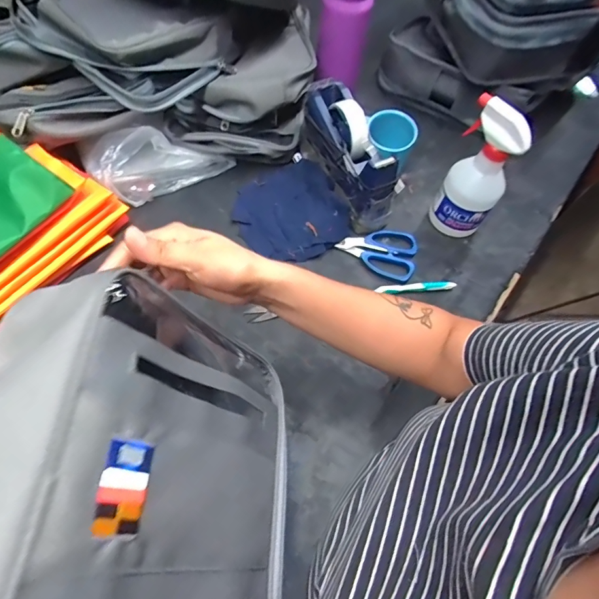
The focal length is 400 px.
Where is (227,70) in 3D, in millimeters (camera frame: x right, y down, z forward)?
(-103, -328, 575)

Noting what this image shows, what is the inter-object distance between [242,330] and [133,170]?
12.37 inches

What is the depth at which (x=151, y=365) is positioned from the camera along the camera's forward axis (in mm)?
262

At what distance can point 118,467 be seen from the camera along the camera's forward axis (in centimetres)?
21.9

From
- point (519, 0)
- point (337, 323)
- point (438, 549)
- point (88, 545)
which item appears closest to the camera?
point (88, 545)

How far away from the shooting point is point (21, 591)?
6.69 inches

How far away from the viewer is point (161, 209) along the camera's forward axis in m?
0.606

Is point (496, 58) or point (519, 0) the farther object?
point (496, 58)

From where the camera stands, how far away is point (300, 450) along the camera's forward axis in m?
0.464

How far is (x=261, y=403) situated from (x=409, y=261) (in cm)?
33.0

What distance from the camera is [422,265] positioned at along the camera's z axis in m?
0.586

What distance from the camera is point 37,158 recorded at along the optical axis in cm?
50.5

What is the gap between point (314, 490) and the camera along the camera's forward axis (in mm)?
445

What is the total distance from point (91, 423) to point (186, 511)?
0.089 meters

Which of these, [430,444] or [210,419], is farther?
[210,419]

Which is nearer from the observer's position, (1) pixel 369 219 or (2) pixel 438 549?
(2) pixel 438 549

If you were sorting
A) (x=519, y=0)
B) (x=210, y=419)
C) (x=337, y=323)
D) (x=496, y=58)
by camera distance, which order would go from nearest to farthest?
1. (x=210, y=419)
2. (x=337, y=323)
3. (x=519, y=0)
4. (x=496, y=58)

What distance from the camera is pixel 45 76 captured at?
558 mm

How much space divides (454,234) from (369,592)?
1.634 feet

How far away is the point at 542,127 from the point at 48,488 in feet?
3.291

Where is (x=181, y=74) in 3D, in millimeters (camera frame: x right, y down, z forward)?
(-164, -312, 555)

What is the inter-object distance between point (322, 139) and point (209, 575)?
532 mm

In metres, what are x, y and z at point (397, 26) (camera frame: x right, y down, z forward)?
(0.232, -0.643, 0.942)
